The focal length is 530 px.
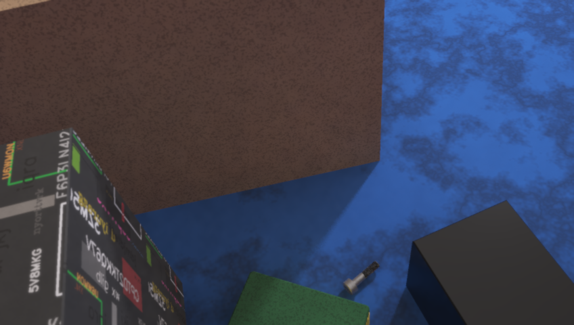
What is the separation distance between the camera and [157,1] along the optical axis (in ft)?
0.990

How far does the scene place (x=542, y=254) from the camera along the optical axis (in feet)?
1.058

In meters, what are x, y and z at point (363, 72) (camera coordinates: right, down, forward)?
(0.055, -0.064, 0.377)

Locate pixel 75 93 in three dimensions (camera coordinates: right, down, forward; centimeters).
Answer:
(-13.8, -4.5, 34.5)

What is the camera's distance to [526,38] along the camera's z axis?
53.3cm

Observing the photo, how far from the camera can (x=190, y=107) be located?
374 millimetres

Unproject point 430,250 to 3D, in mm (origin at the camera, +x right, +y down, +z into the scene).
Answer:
(90, 55, 333)

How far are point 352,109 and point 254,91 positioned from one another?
0.267ft

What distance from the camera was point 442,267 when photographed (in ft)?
1.068

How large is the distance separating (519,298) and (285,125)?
7.89 inches

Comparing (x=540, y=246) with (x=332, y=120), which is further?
(x=332, y=120)

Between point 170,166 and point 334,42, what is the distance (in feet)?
0.543

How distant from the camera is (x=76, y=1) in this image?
0.293 metres

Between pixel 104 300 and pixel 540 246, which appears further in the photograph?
pixel 540 246

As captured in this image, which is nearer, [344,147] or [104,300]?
[104,300]

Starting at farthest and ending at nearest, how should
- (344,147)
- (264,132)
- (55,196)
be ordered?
(344,147) > (264,132) > (55,196)

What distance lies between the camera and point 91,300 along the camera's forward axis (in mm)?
234

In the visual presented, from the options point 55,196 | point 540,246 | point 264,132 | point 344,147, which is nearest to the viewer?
point 55,196

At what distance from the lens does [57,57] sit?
32.0 cm

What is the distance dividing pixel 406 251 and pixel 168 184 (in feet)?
0.658

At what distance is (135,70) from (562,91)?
1.254ft

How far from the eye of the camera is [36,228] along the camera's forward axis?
9.05 inches

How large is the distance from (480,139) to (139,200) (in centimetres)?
30.2
